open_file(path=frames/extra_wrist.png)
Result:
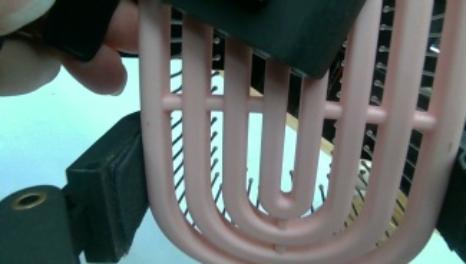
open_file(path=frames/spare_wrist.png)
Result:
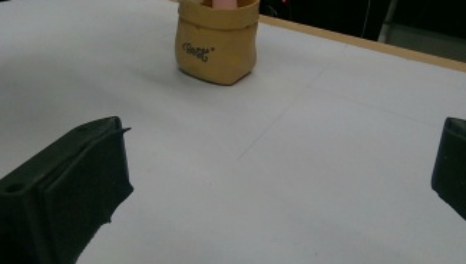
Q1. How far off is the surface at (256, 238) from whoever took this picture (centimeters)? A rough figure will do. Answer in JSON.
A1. {"estimate_cm": 18}

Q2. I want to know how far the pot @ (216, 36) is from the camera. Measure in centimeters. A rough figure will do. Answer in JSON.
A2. {"estimate_cm": 28}

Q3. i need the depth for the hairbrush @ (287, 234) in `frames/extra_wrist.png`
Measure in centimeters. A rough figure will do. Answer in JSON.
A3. {"estimate_cm": 7}

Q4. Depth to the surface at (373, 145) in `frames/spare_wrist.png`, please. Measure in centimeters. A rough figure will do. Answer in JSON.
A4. {"estimate_cm": 24}

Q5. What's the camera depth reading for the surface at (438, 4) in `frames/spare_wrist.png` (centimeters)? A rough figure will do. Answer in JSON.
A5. {"estimate_cm": 134}

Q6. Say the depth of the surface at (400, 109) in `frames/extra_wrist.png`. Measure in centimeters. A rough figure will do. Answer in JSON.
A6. {"estimate_cm": 6}

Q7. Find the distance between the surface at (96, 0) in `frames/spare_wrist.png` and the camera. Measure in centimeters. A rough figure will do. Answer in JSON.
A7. {"estimate_cm": 52}

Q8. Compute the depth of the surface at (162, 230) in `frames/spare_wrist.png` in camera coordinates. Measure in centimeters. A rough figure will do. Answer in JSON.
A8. {"estimate_cm": 18}

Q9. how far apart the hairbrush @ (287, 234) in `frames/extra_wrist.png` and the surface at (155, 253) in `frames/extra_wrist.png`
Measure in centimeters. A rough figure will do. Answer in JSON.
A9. {"estimate_cm": 19}

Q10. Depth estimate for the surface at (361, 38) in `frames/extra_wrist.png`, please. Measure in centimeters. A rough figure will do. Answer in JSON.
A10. {"estimate_cm": 6}

